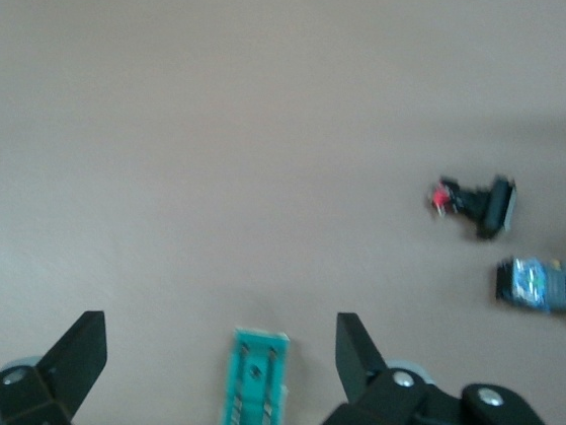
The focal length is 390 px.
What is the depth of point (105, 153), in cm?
42.6
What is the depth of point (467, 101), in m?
0.41
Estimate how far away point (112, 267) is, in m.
0.38
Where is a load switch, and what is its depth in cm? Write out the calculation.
Pixel: (257, 381)
Edges: (227, 376), (284, 382)
Apparent size = sqrt((284 - 227)**2 + (382 - 376)**2) = 57 px
Real size ~ 4.3 cm
Depth = focal length * real size / apparent size = 390 * 4.3 / 57 = 29.4 cm
